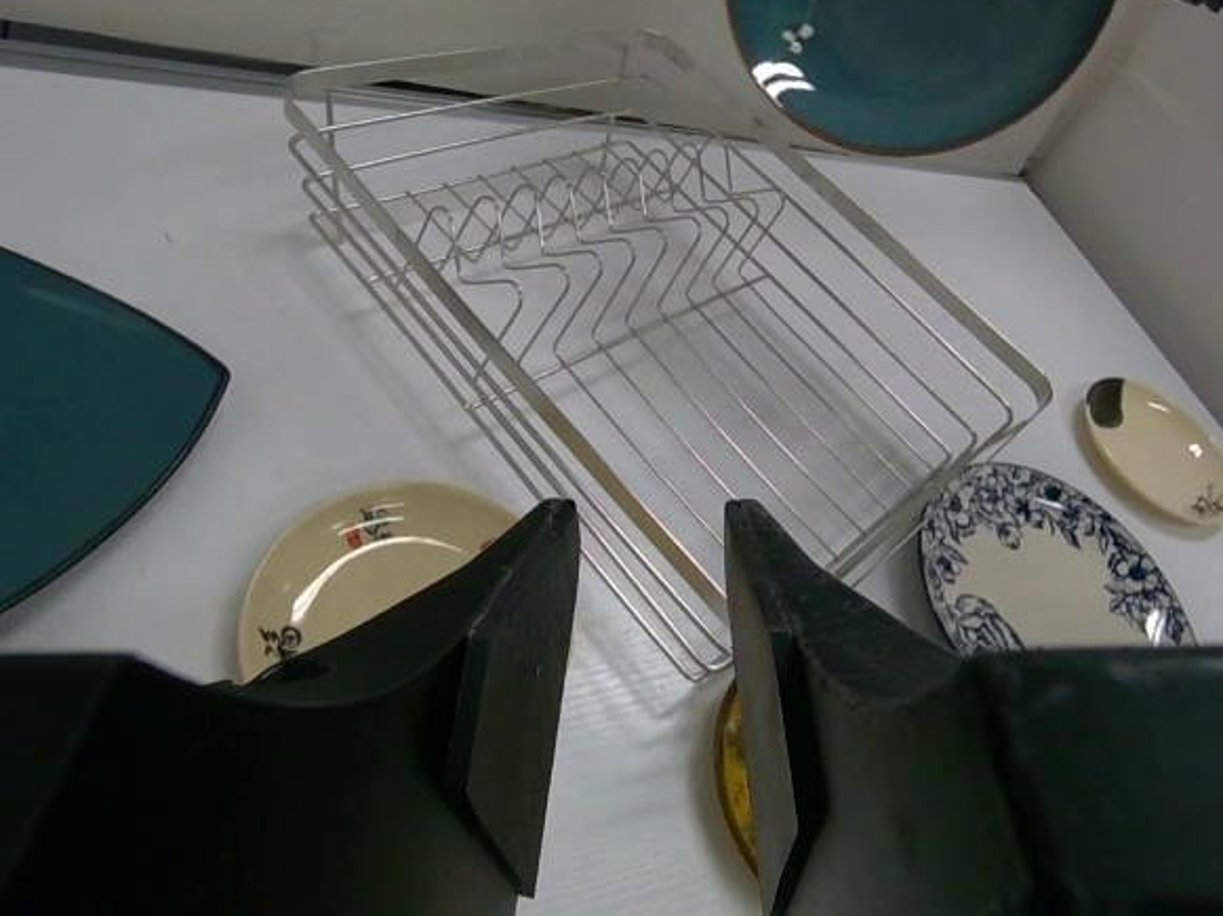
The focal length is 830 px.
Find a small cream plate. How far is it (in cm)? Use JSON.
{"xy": [371, 546], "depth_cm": 41.6}
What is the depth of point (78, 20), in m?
0.553
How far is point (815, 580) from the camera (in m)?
0.101
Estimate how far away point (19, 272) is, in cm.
42.0
